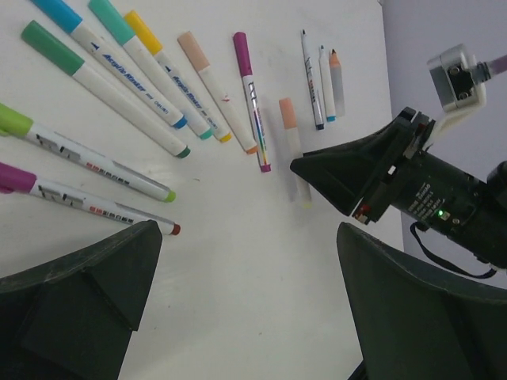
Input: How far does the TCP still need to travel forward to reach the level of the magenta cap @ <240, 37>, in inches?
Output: ~9.0in
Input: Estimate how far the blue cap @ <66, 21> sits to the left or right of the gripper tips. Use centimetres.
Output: 11.1cm left
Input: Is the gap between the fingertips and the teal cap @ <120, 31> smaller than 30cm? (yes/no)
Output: yes
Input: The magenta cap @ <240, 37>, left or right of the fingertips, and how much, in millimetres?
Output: 15mm left
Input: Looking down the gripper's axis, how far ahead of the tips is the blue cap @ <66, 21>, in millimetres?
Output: ~112mm
